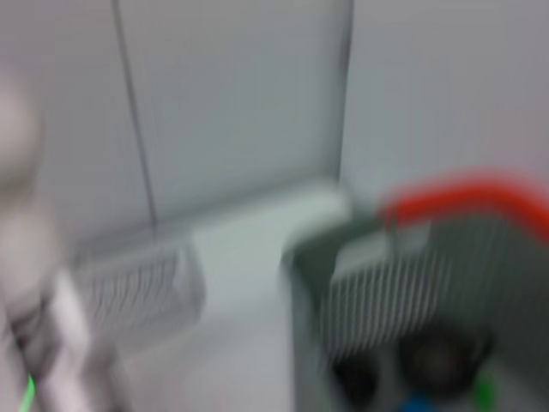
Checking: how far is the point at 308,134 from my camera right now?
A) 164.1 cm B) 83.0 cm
B) 83.0 cm
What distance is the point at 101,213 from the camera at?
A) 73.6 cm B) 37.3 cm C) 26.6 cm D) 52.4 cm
A) 73.6 cm
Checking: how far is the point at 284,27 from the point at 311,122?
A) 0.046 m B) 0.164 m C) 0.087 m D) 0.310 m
B) 0.164 m
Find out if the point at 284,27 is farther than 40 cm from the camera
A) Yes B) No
A) Yes
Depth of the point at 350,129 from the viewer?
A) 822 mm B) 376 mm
A) 822 mm
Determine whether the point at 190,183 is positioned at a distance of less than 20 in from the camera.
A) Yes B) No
B) No
